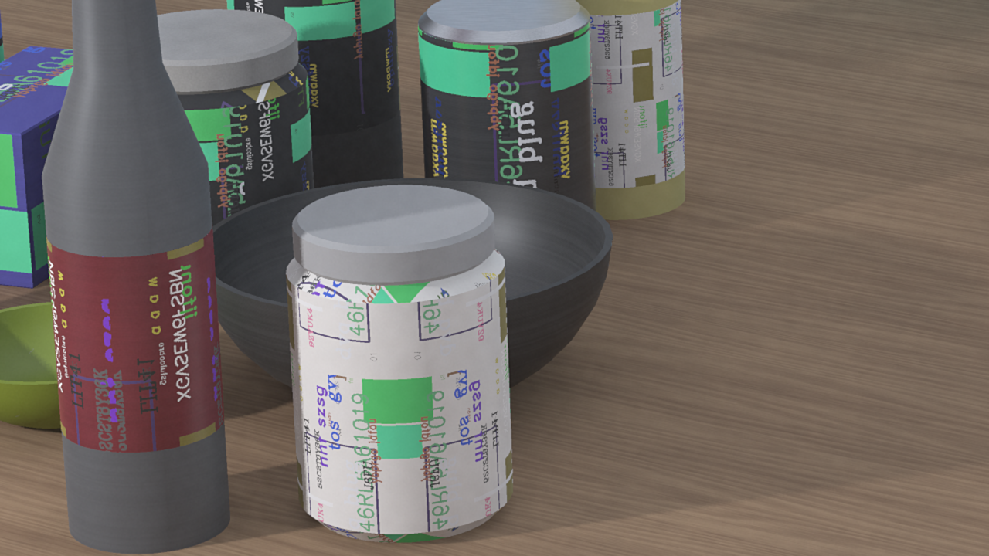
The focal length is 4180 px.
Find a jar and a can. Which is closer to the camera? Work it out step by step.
Jar: at (399, 363), depth ≈ 149.9 cm
Can: at (509, 94), depth ≈ 176.9 cm
Compare the depths: 149.9 < 176.9
Answer: jar
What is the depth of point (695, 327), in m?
1.733
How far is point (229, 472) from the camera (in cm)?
159.9
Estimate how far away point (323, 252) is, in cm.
149.8
